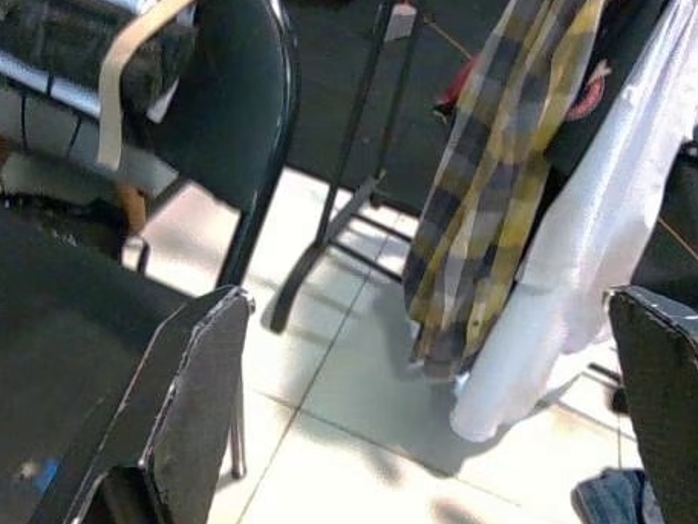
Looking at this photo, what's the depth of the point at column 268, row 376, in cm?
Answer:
I'd estimate 112.5 centimeters.
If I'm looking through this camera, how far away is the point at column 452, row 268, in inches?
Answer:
I'd estimate 39.9 inches.
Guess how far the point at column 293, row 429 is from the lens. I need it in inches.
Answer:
It's roughly 41.6 inches from the lens.
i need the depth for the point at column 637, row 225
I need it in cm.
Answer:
Roughly 87.1 centimeters from the viewpoint.
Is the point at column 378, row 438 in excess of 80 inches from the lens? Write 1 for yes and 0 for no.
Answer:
0
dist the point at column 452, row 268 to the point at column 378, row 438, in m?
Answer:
The distance is about 0.323 meters.
